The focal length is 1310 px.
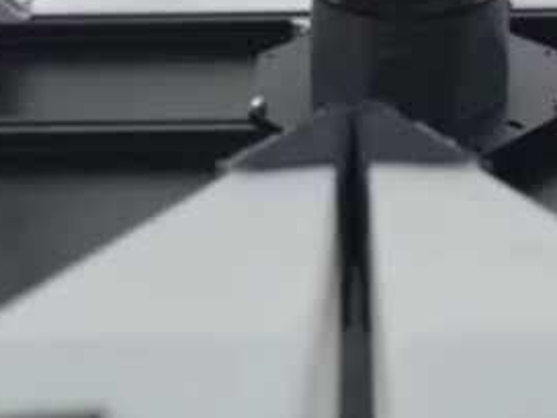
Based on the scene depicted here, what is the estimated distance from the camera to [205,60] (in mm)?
999

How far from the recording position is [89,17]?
1.04 metres

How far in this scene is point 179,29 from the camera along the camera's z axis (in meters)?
1.02

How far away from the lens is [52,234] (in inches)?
31.21

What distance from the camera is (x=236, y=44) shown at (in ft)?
3.35

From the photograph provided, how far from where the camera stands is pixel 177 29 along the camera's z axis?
3.357 ft

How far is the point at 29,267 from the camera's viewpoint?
0.76 meters

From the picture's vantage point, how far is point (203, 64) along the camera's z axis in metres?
0.99
